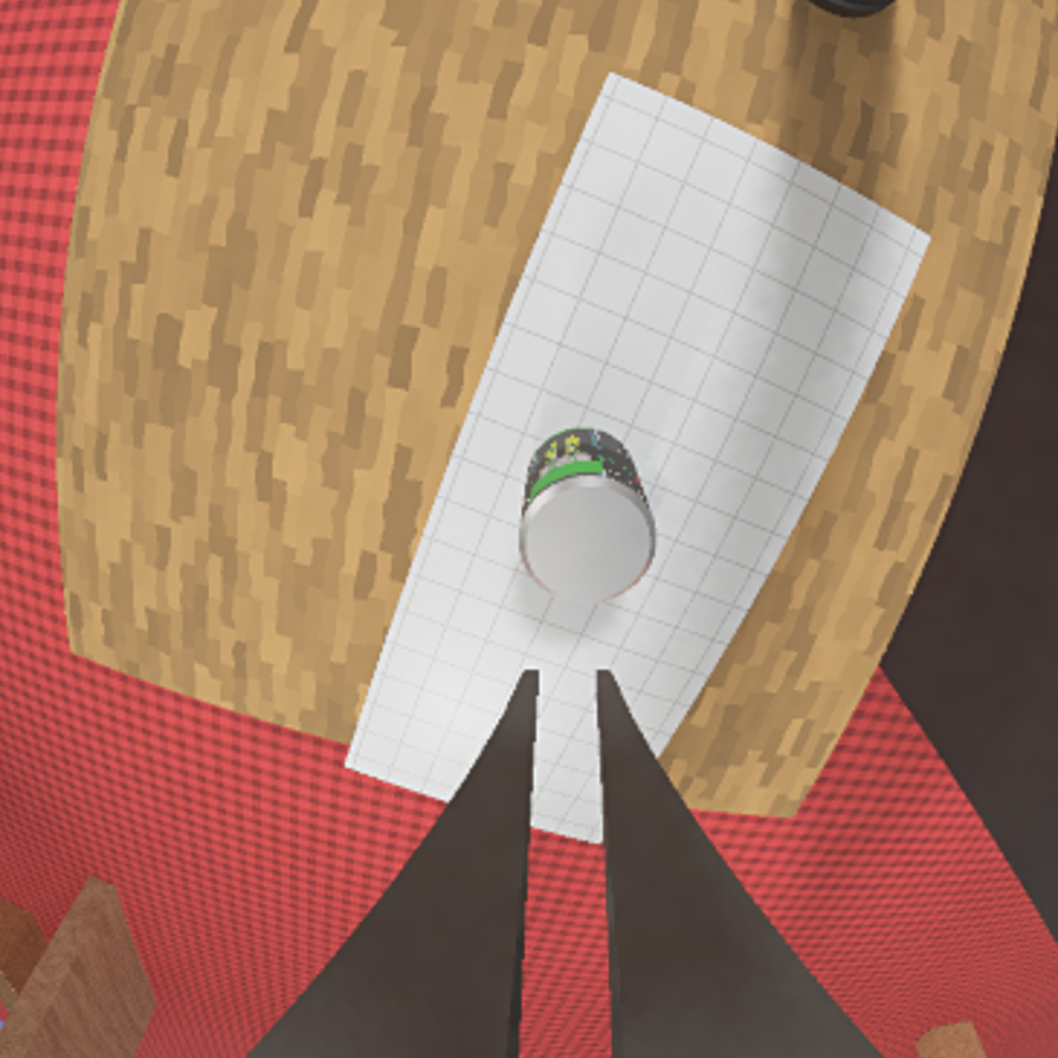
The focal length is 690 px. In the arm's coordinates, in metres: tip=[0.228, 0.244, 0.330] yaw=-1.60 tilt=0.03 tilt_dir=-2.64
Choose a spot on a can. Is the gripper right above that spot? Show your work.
Can: pixel (586, 517)
Spot straight below the gripper: (560, 376)
Offset right in the image ≈ 0.013 m
Offset up in the image ≈ -0.054 m
Image right, in the arm's axes = (cos(yaw), sin(yaw)) = (cos(-1.60), sin(-1.60)) = (-0.029, -1.000)
Image up, in the arm's axes = (-sin(yaw), cos(yaw)) = (1.000, -0.029)
Move = offset right × image right + offset up × image up = 0.013 × (-0.029, -1.000) + (-0.054) × (1.000, -0.029) = (-0.054, -0.011) m
New position = tip + move = (0.228, 0.244) + (-0.054, -0.011) = (0.174, 0.233) m
Length of the move = √((-0.054)² + (-0.011)²) = 0.055 m
Lined up (within 0.02 m)? 0.055 ≥ 0.02, so no
